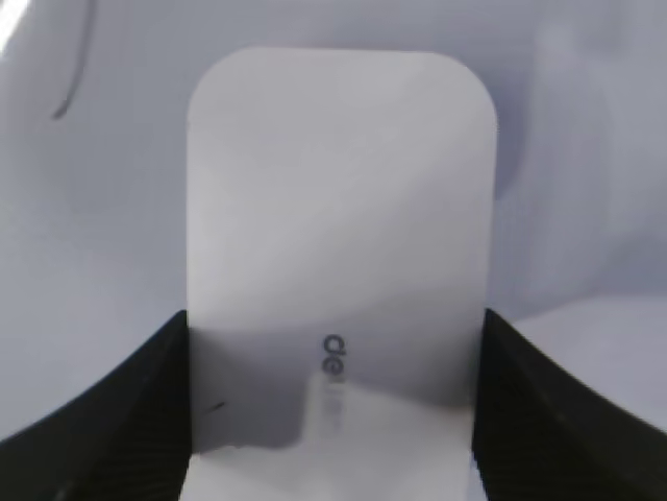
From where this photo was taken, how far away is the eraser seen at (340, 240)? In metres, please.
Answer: about 0.101m
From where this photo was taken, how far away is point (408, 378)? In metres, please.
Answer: about 0.107m
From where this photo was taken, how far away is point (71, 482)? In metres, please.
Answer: about 0.059m
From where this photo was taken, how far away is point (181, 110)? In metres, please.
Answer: about 0.127m
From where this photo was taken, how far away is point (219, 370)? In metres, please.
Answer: about 0.106m
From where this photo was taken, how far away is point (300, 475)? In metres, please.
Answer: about 0.111m
